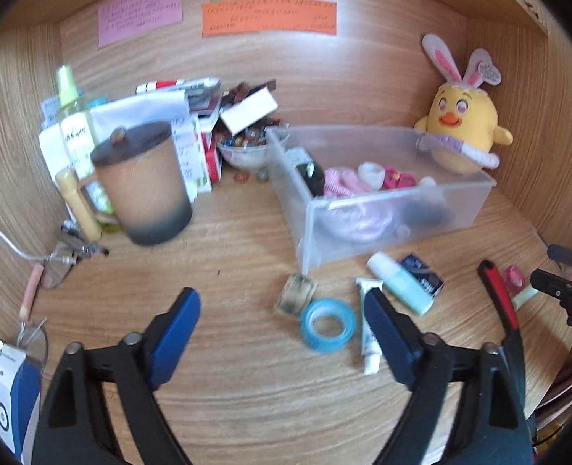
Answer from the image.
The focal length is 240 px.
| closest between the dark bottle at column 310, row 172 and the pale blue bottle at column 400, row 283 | pale blue bottle |
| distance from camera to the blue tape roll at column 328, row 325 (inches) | 6.6 |
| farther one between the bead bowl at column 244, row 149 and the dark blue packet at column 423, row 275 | bead bowl |
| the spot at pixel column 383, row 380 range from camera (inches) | 5.2 |
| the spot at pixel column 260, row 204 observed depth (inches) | 11.1 |
